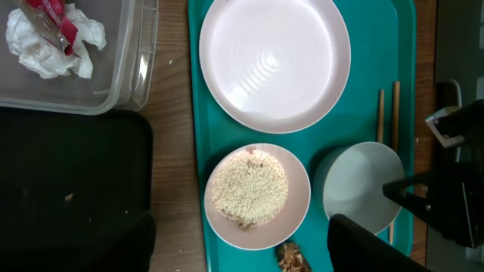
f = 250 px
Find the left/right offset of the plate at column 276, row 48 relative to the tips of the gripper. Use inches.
Maybe 1.7in right.
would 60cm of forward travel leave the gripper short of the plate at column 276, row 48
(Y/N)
N
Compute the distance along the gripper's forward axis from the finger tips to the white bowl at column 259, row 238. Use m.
Around 0.135m forward.
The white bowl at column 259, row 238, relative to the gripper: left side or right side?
I'd say right.
